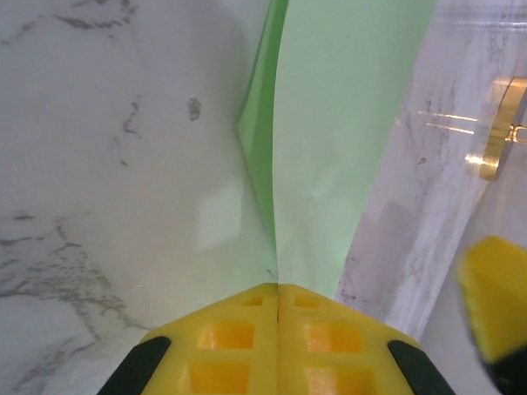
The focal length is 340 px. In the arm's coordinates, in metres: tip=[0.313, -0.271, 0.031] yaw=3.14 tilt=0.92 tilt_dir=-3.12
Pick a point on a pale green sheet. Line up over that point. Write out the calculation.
Pale green sheet: pixel (350, 45)
Where the gripper would land: (226, 272)
Error right in the picture ≈ 0.064 m
Error up in the picture ≈ 0.061 m
Picture right, in the arm's axes = (cos(yaw), sin(yaw)) = (cos(3.14), sin(3.14)) = (-1.000, 0.002)
Picture up, in the arm's axes = (-sin(yaw), cos(yaw)) = (-0.002, -1.000)
Move = error right × picture right + error up × picture up = 0.064 × (-1.000, 0.002) + 0.061 × (-0.002, -1.000) = (-0.064, -0.061) m
Target = tip + move = (0.313, -0.271) + (-0.064, -0.061) = (0.249, -0.332) m
Length of the move = √((-0.064)² + (-0.061)²) = 0.088 m
Already lined up (within 0.02 m)? 0.088 ≥ 0.02, so no
